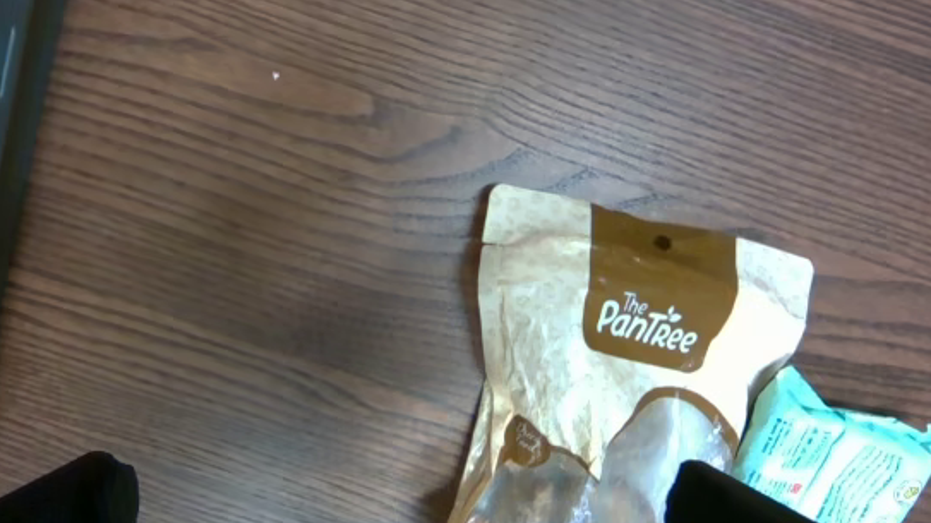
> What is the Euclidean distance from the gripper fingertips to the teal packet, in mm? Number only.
246
